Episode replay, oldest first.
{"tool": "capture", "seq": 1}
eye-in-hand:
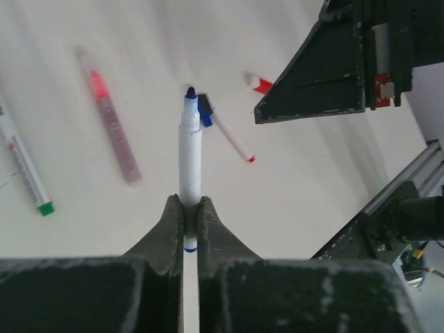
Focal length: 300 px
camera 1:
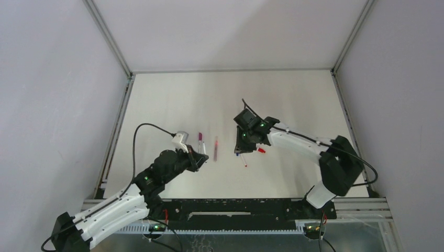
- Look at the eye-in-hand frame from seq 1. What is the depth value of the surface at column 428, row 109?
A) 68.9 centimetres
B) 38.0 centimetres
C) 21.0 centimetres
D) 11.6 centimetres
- A) 68.9 centimetres
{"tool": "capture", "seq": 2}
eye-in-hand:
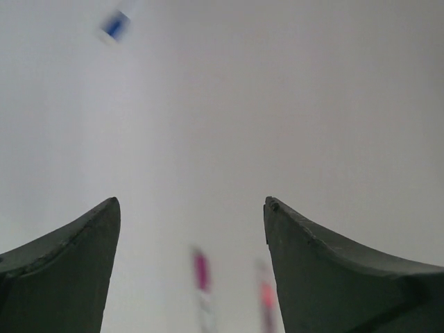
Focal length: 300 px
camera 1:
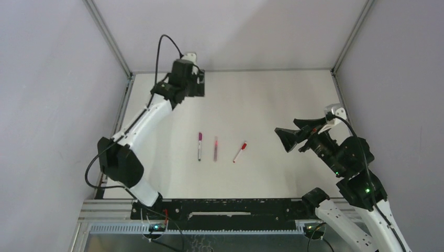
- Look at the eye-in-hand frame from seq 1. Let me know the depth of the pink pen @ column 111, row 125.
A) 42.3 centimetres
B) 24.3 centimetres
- B) 24.3 centimetres
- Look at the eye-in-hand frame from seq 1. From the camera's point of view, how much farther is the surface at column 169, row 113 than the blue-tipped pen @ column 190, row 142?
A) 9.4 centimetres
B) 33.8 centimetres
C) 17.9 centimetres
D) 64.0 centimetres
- C) 17.9 centimetres
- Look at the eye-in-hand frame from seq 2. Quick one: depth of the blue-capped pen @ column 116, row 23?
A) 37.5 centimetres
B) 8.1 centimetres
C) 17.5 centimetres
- A) 37.5 centimetres
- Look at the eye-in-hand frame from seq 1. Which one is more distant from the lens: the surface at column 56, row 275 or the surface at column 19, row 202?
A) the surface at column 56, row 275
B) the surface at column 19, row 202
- B) the surface at column 19, row 202
